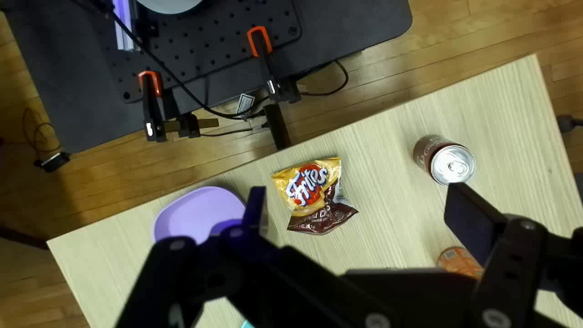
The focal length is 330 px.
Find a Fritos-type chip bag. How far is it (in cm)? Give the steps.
Location: (308, 186)
Endpoints: (304, 163), (326, 232)
Span in the image = sqrt((326 - 304)**2 + (232 - 163)**2) = 72 px
Actual span ~ 11.3 cm
Distance from the camera = focal length * actual span / span in the image = 330 * 11.3 / 72 = 51.8 cm
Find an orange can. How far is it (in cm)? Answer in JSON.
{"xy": [456, 260], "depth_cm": 51.0}
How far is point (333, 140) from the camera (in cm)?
54.2
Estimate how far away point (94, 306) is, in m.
0.67
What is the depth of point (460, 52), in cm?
113.7
